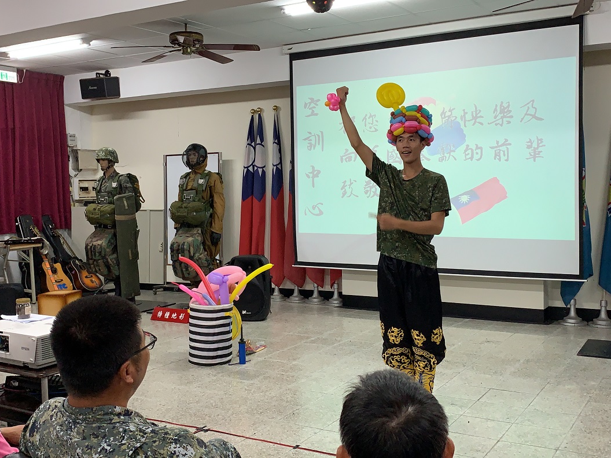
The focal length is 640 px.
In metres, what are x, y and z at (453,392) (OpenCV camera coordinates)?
(0.93, 1.04, 4.05)

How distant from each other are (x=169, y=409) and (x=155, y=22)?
363 centimetres

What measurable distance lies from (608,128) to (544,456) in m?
3.81

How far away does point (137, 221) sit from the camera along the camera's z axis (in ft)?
27.7

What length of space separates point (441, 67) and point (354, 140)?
11.0 ft

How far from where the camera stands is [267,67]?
7.13 metres

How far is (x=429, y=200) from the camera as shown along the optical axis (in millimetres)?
3113

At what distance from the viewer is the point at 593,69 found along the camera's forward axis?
5857 millimetres

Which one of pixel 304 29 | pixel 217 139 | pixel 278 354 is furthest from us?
pixel 217 139

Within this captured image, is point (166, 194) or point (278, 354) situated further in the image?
point (166, 194)

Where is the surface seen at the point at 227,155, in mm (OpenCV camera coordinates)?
(-970, -905, 7946)

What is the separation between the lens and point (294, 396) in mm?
4020

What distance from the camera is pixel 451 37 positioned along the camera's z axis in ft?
19.7

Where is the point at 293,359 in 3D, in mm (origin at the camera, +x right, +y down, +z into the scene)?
(-90, 993, 4891)

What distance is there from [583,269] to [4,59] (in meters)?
6.57

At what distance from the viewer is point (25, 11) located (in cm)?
472

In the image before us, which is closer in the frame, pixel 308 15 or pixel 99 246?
pixel 308 15

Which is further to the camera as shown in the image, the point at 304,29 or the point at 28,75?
the point at 28,75

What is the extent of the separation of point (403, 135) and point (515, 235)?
3.15m

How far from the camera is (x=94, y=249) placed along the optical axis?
698cm

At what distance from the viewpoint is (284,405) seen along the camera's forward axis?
12.6ft

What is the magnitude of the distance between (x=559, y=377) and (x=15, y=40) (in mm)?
4728

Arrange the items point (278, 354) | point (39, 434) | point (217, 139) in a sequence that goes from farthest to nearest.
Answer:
point (217, 139) > point (278, 354) > point (39, 434)
